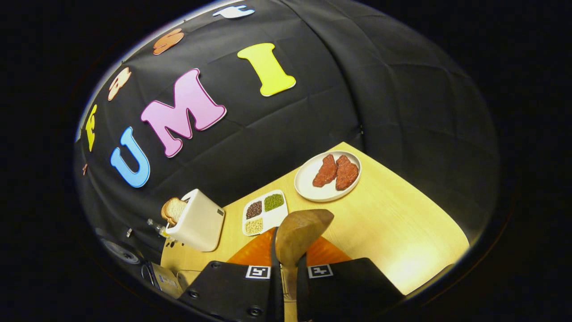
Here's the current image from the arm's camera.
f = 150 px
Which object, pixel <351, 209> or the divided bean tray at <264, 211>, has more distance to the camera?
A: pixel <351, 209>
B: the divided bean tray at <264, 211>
B
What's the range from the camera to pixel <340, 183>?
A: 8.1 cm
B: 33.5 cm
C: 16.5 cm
B
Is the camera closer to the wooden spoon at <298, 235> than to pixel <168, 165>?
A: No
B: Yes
B
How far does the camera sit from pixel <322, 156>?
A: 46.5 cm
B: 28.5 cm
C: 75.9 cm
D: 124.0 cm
A
